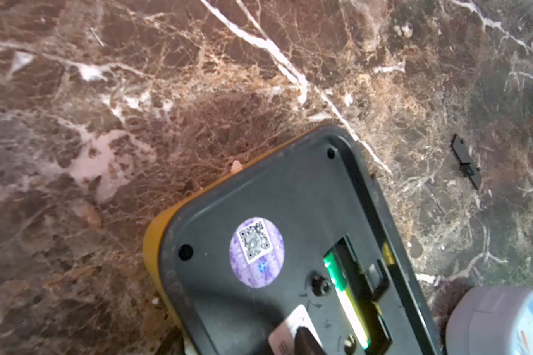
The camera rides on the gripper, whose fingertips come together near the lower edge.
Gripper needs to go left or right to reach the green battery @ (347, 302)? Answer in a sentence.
With the gripper as reference, the green battery @ (347, 302) sits to the right.
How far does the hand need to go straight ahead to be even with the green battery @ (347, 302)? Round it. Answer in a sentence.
Along where the gripper points, the separation between its tips and the green battery @ (347, 302) is 0.02 m.
